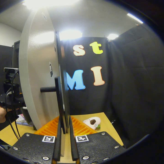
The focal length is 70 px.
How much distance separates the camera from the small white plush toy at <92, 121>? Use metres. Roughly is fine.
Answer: The distance between the lens and the small white plush toy at <92, 121> is 0.54 m.
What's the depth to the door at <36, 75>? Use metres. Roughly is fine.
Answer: By my estimate, the door at <36, 75> is 0.09 m from the camera.
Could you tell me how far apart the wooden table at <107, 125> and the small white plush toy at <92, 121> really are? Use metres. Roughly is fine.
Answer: distance from the wooden table at <107, 125> to the small white plush toy at <92, 121> is roughly 0.21 m
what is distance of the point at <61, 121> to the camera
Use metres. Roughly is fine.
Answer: From where the picture was taken, the point at <61, 121> is about 0.11 m away.
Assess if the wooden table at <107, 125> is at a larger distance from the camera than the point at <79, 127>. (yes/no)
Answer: yes
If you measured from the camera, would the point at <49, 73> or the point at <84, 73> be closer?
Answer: Comparing how far the point at <49, 73> and the point at <84, 73> are from the camera, the nearer is the point at <49, 73>.
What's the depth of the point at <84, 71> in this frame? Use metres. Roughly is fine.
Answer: The camera is separated from the point at <84, 71> by 1.03 m.
